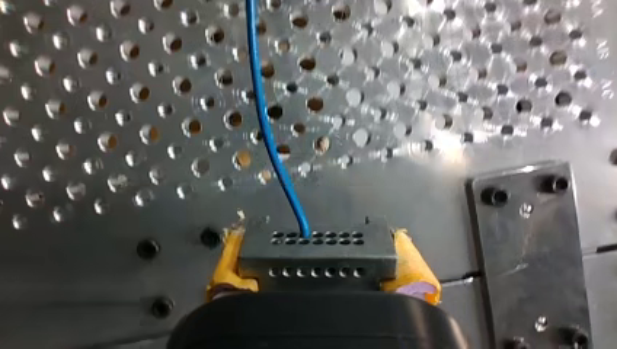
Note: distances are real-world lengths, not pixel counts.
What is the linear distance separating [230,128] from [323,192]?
5.5cm

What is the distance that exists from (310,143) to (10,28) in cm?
14.8

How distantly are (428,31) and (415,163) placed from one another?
0.063 m

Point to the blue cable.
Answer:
[267, 131]

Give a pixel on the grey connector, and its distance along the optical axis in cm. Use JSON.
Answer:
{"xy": [316, 252], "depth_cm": 11.3}

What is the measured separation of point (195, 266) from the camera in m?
0.217

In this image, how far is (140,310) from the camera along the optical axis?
218mm

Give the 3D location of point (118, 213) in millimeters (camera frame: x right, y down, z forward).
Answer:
(-93, 13, 213)

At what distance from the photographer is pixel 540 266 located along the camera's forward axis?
0.220m

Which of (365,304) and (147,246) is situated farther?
(147,246)

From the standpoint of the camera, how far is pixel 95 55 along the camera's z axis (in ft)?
0.672

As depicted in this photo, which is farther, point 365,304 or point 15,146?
point 15,146

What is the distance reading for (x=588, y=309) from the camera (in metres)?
0.224

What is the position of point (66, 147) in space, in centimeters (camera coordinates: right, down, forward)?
(-11.6, -1.9, 20.9)

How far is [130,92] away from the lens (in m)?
0.207

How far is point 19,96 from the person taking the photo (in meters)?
0.205

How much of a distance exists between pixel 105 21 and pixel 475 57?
175mm

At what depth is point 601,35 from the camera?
214 millimetres

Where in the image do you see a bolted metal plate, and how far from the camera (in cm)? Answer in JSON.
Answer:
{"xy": [530, 246], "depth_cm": 21.9}
